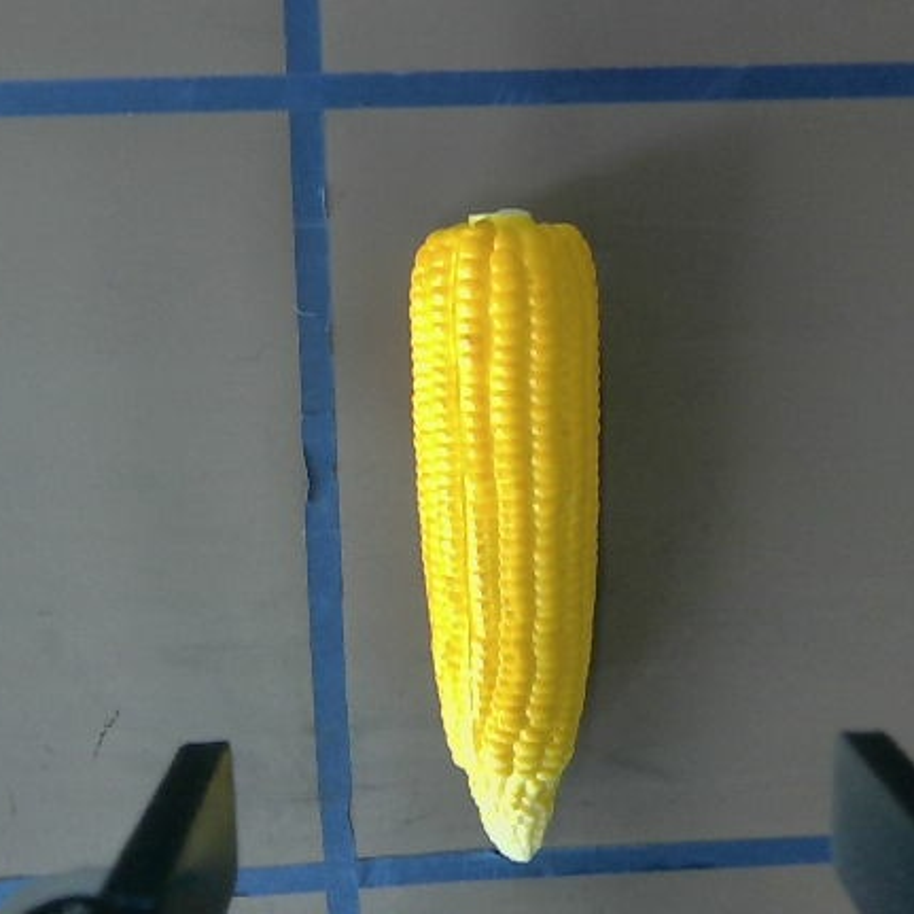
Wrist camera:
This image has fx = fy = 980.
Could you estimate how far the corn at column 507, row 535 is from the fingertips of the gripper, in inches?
Close to 3.8 in.
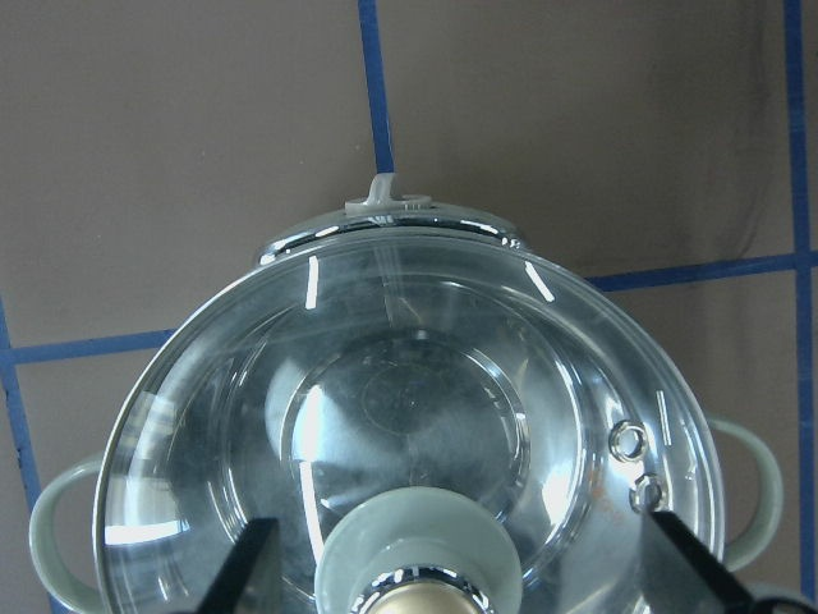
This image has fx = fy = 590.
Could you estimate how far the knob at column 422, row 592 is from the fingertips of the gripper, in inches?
Close to 1.0 in.
